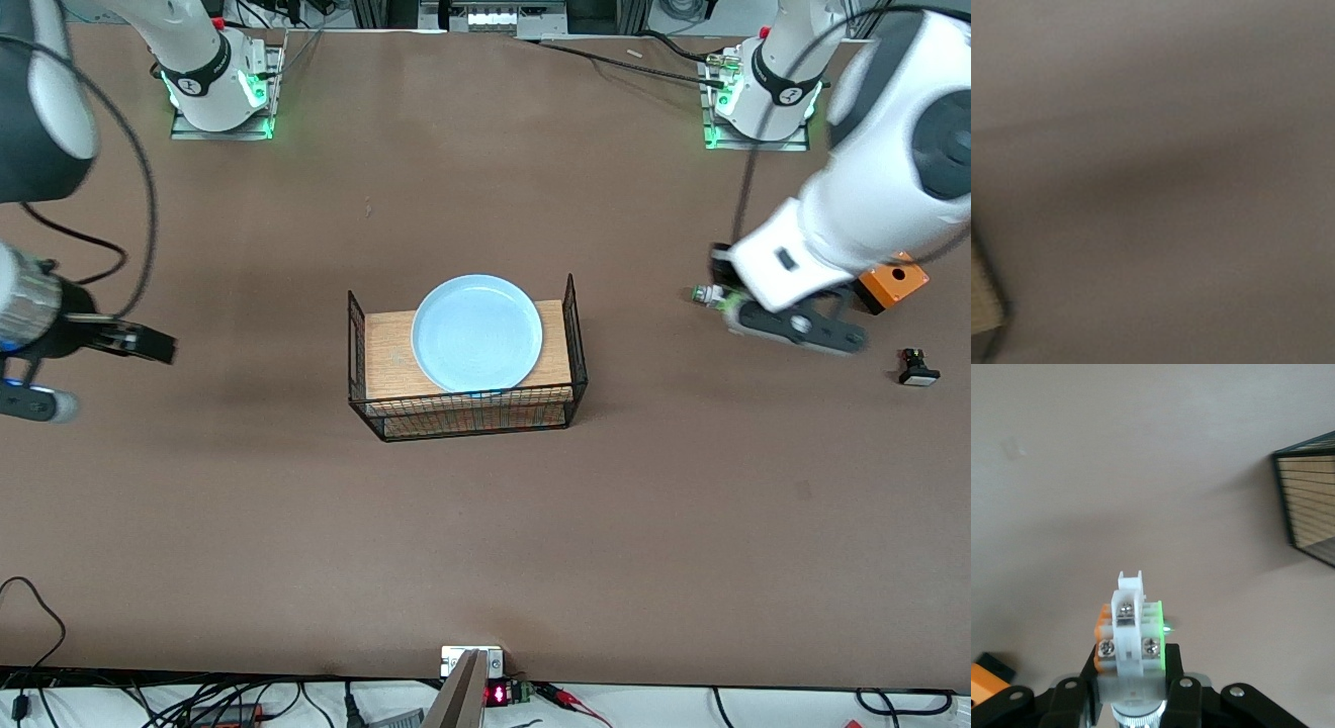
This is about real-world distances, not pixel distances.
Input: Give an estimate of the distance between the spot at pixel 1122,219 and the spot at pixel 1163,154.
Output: ~62 millimeters
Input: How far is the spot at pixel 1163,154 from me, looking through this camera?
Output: ~492 millimeters
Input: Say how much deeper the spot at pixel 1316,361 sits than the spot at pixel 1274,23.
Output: ~76 millimeters
